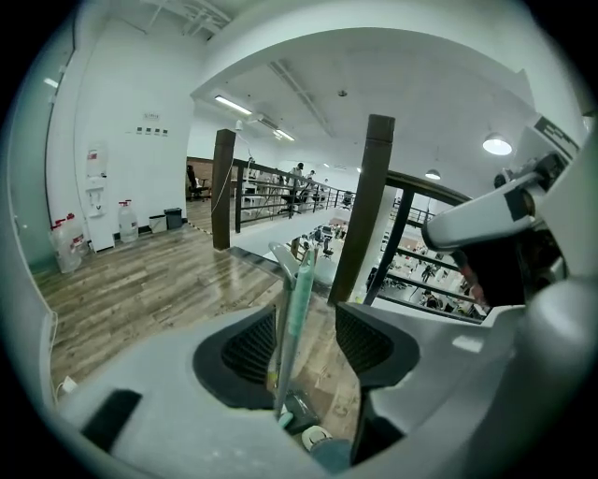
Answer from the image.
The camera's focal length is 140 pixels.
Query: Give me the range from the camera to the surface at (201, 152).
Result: 362 cm
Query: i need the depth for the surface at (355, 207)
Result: 75 cm
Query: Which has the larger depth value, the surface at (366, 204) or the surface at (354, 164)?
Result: the surface at (354, 164)
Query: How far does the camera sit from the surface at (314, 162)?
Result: 563 cm
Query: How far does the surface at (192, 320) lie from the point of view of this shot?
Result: 66 cm
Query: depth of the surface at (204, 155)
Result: 376 cm
